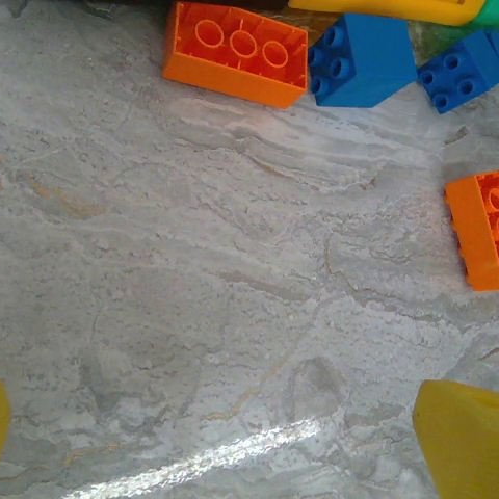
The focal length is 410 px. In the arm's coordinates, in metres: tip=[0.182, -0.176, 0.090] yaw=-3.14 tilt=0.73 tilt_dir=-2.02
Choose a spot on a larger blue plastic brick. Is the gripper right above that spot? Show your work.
Larger blue plastic brick: pixel (362, 61)
Where the gripper would land: (140, 371)
Gap right in the image ≈ 0.092 m
Gap up in the image ≈ 0.139 m
Image right, in the arm's axes = (cos(yaw), sin(yaw)) = (cos(-3.14), sin(-3.14)) = (-1.000, -0.002)
Image up, in the arm's axes = (-sin(yaw), cos(yaw)) = (0.002, -1.000)
Move = gap right × image right + gap up × image up = 0.092 × (-1.000, -0.002) + 0.139 × (0.002, -1.000) = (-0.092, -0.139) m
Goal = tip + move = (0.182, -0.176) + (-0.092, -0.139) = (0.090, -0.315) m
Length of the move = √((-0.092)² + (-0.139)²) = 0.167 m
Lined up (within 0.02 m)? 0.167 ≥ 0.02, so no
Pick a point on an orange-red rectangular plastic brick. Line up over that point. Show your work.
Orange-red rectangular plastic brick: pixel (237, 52)
Where the gripper would land: (140, 371)
Gap right in the image ≈ 0.032 m
Gap up in the image ≈ 0.135 m
Image right, in the arm's axes = (cos(yaw), sin(yaw)) = (cos(-3.14), sin(-3.14)) = (-1.000, -0.002)
Image up, in the arm's axes = (-sin(yaw), cos(yaw)) = (0.002, -1.000)
Move = gap right × image right + gap up × image up = 0.032 × (-1.000, -0.002) + 0.135 × (0.002, -1.000) = (-0.032, -0.135) m
Goal = tip + move = (0.182, -0.176) + (-0.032, -0.135) = (0.150, -0.311) m
Length of the move = √((-0.032)² + (-0.135)²) = 0.139 m
Lined up before the move (within 0.02 m)? 0.139 ≥ 0.02, so no
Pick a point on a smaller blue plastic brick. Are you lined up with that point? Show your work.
Smaller blue plastic brick: pixel (466, 70)
Where the gripper would land: (140, 371)
Gap right in the image ≈ 0.166 m
Gap up in the image ≈ 0.155 m
Image right, in the arm's axes = (cos(yaw), sin(yaw)) = (cos(-3.14), sin(-3.14)) = (-1.000, -0.002)
Image up, in the arm's axes = (-sin(yaw), cos(yaw)) = (0.002, -1.000)
Move = gap right × image right + gap up × image up = 0.166 × (-1.000, -0.002) + 0.155 × (0.002, -1.000) = (-0.166, -0.155) m
Goal = tip + move = (0.182, -0.176) + (-0.166, -0.155) = (0.016, -0.331) m
Length of the move = √((-0.166)² + (-0.155)²) = 0.227 m
Lined up (within 0.02 m)? 0.227 ≥ 0.02, so no
